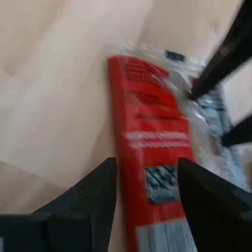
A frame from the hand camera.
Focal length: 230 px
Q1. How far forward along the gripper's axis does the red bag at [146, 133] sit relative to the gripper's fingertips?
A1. 0.9 centimetres

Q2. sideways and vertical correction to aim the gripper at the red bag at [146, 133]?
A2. left: 0.1 centimetres; up: 1.3 centimetres

